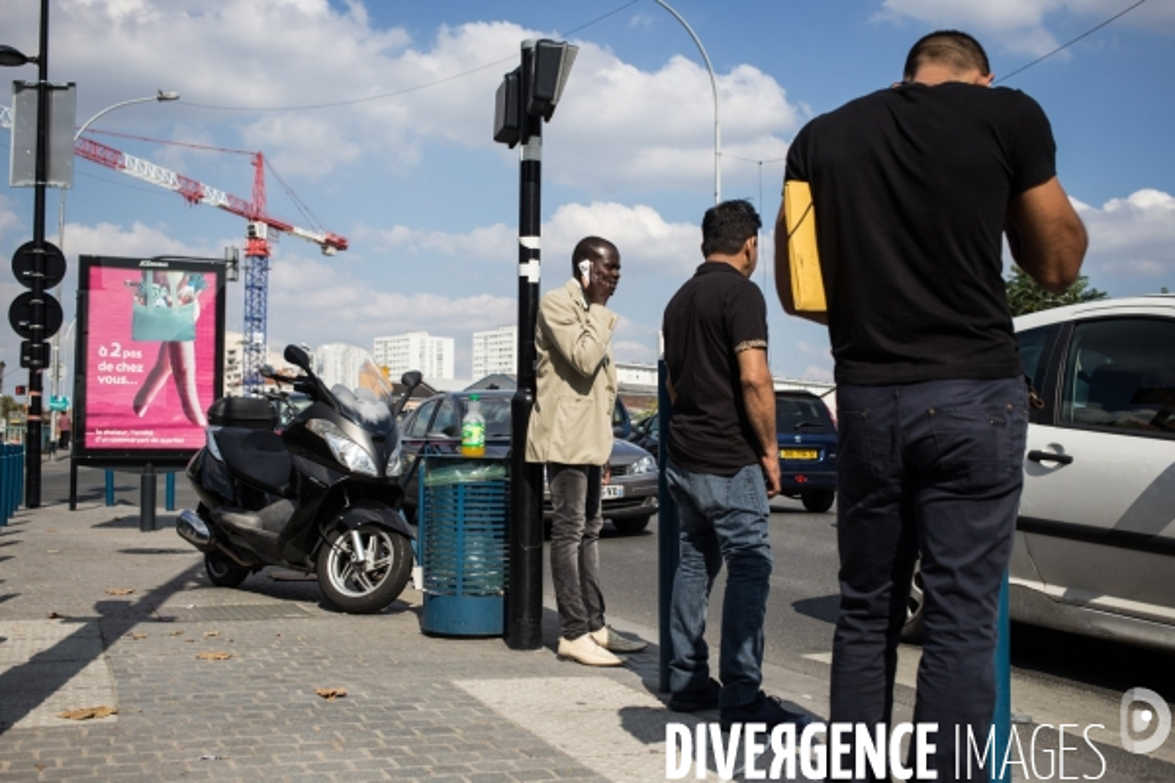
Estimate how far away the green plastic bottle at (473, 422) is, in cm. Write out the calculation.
Edges: (473, 395), (473, 456)
Real span ~ 33.1 cm
Span in pixels = 456 - 395 = 61 px
Focal length ~ 1320 px
Distance = focal length * real span / span in pixels = 1320 * 33.1 / 61 = 716.3 cm
